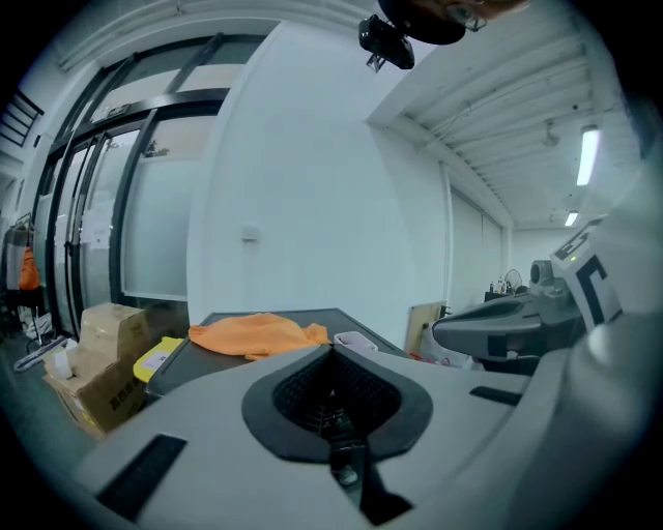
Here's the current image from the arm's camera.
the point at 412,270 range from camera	132.0 centimetres
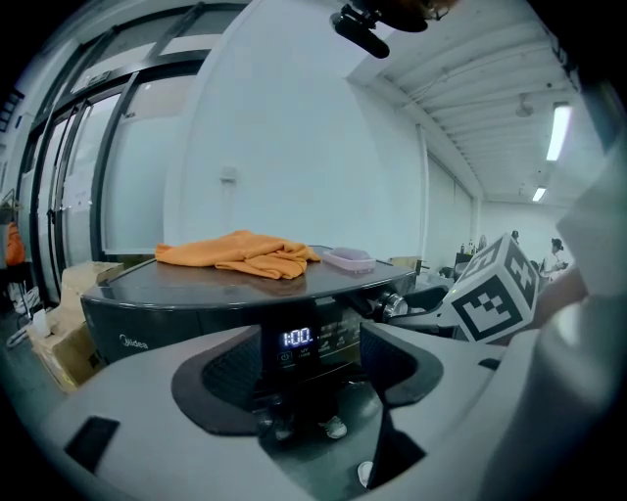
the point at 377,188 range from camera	113.8 centimetres
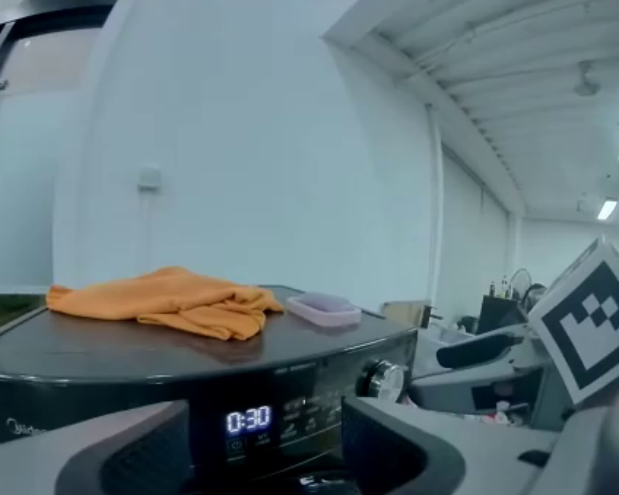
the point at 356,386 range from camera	22.2 centimetres
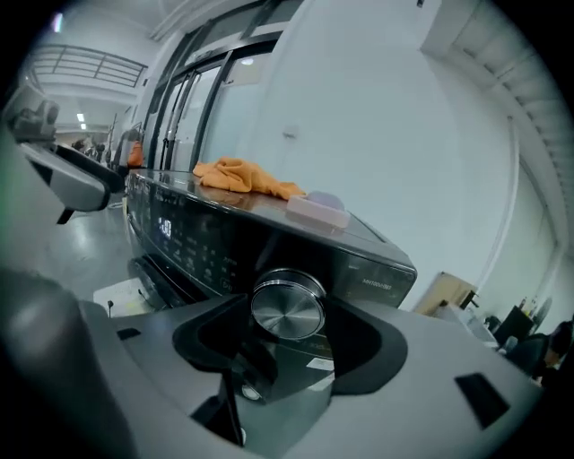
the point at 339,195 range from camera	77.3 centimetres
